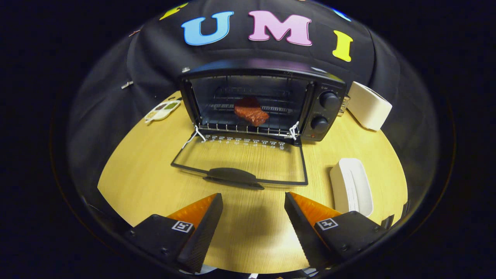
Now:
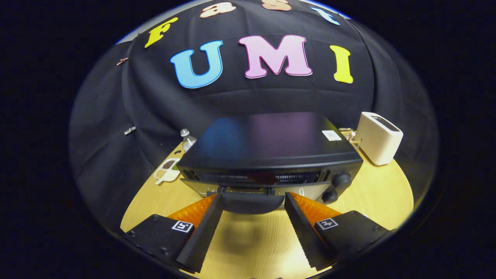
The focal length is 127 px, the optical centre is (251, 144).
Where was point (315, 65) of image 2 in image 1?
[315, 40]
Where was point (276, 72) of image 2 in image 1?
[278, 38]
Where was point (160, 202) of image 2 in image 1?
[146, 139]
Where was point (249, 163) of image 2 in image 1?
[244, 67]
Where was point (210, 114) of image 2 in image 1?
hidden
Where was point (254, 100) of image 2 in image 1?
[252, 58]
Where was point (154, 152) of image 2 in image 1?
[147, 104]
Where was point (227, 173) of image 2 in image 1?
[224, 73]
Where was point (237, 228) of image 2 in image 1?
[219, 154]
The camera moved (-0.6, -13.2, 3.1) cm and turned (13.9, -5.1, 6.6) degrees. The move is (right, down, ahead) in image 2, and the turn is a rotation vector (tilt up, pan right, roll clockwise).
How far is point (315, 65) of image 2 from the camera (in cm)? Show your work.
In image 1: (315, 40)
Lens distortion: too large to triangulate
Depth: about 47.0 cm
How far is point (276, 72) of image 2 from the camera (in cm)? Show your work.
In image 1: (278, 38)
Lens distortion: too large to triangulate
Depth: about 52.3 cm
